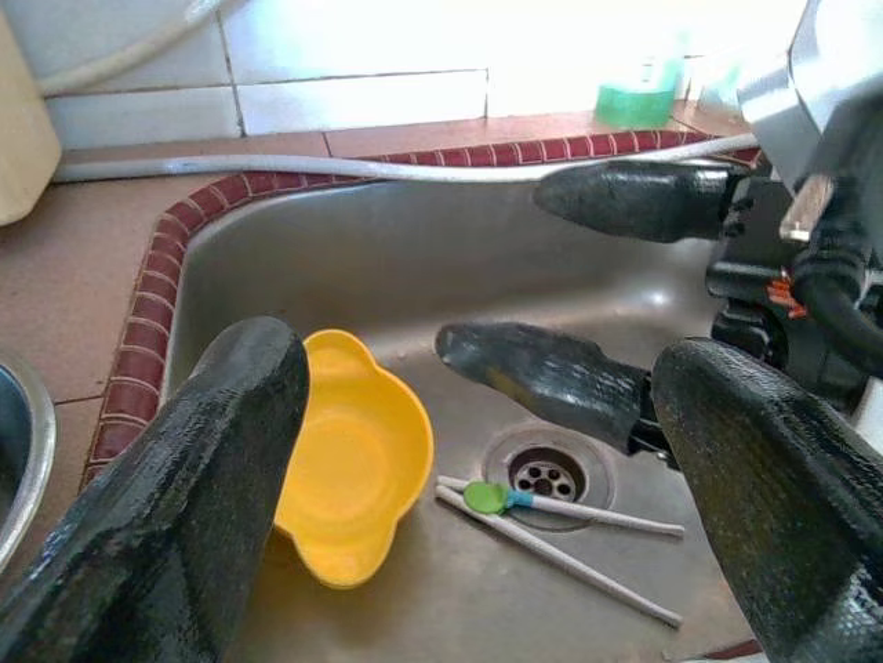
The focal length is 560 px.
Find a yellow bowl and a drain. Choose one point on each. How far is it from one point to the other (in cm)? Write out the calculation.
Yellow bowl: at (353, 470), depth ≈ 33.6 cm
Drain: at (549, 474), depth ≈ 38.6 cm
Offset across the image ≈ 13.0 cm
Depth offset = 38.6 − 33.6 = 5.0 cm
Straight-line distance = √(offset across the image² + depth offset²) = √(13.0² + 5.0²) = 13.9 cm
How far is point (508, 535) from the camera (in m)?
0.343
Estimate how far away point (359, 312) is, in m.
0.424
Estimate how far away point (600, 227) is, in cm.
20.7
